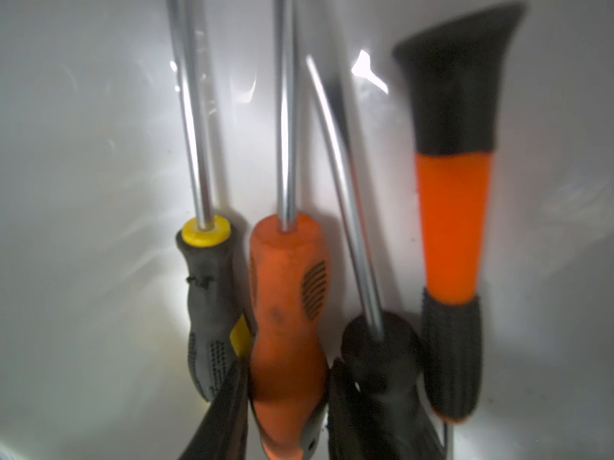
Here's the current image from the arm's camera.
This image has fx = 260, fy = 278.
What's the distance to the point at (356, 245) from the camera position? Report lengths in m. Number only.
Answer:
0.080
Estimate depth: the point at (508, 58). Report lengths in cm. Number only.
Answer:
5.6
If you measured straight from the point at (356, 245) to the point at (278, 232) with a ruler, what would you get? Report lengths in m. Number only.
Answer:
0.024
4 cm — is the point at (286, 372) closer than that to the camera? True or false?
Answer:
False
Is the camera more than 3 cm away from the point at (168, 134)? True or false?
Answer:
True
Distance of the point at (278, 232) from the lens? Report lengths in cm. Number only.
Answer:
7.4
